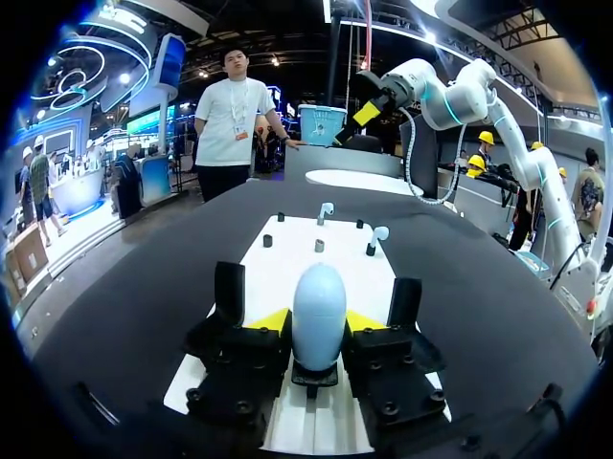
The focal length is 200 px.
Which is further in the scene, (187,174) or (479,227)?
(187,174)

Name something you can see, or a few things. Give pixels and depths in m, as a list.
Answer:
- light-blue earbud case (317, 311): 0.076 m
- white plate (287, 251): 0.221 m

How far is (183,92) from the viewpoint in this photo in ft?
13.381

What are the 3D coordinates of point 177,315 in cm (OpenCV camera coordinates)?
(-10.5, 6.2, 11.8)

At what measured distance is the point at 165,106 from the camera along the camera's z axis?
2.106 m

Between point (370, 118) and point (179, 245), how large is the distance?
0.329m

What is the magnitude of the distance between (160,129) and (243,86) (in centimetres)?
262.5

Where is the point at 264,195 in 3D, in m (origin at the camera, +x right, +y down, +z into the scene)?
(-0.122, -0.093, 0.471)

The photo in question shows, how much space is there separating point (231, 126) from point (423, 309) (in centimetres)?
117.2

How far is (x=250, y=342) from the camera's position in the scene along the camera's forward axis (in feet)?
0.230

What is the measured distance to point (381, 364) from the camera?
0.064 metres

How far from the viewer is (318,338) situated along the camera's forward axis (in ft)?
0.246

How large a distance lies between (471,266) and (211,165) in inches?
46.87

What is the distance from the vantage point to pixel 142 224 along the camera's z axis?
70.86 inches

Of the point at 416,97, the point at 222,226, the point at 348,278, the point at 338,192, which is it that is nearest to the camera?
the point at 348,278

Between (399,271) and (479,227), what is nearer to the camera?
(399,271)

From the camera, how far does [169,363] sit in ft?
0.258

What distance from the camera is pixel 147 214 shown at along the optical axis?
6.889ft
